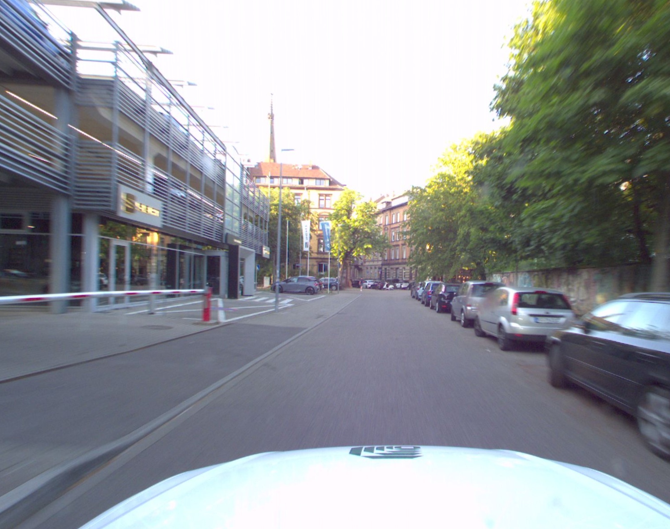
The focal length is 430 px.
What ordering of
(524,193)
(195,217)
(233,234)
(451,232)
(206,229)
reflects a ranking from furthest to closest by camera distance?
(451,232) → (233,234) → (206,229) → (195,217) → (524,193)

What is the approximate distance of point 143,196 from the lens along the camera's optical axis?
636 inches

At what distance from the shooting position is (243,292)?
98.4ft

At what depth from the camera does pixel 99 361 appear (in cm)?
778

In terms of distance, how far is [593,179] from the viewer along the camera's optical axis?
7.05m

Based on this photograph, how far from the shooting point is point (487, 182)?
49.3 feet

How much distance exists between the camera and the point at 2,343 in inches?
368

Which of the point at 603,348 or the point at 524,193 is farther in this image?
the point at 524,193

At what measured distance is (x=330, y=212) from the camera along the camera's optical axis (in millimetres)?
58720

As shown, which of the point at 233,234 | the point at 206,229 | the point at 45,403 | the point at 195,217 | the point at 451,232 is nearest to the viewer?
the point at 45,403

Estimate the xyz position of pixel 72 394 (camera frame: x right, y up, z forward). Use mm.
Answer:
(-3137, -1570, 5580)

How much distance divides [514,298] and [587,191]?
2.97 m

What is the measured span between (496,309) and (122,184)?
12.6 metres

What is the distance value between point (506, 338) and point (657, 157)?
4433 mm

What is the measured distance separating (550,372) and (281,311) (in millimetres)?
15220

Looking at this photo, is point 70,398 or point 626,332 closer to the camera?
point 626,332

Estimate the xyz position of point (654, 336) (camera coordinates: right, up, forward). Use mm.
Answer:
(3164, -698, 3960)

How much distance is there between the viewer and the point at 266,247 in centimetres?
4017

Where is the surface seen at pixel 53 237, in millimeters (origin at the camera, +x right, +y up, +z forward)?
(-8453, 790, 14233)

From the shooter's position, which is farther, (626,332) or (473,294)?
(473,294)

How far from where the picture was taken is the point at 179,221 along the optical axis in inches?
871

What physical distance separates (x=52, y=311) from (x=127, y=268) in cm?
334

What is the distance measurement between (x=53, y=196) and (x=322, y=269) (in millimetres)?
61460
